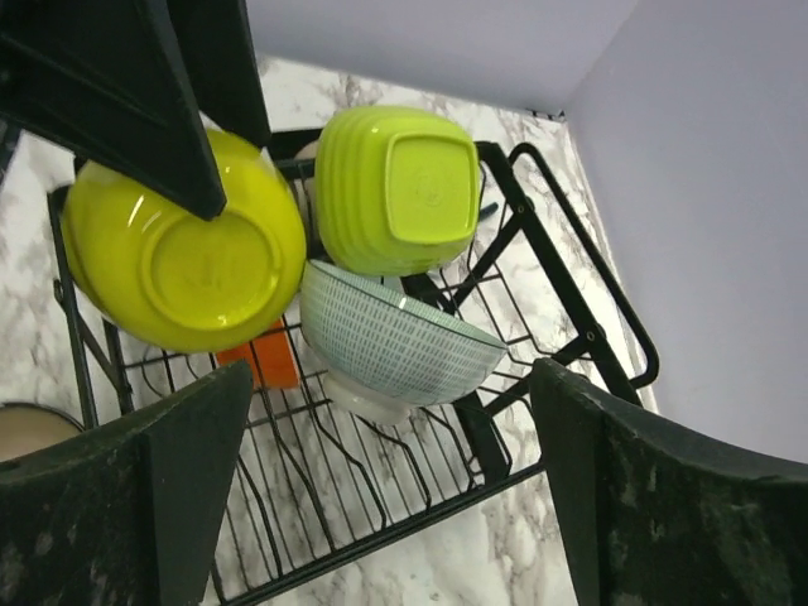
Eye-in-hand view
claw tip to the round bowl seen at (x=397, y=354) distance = 6 centimeters.
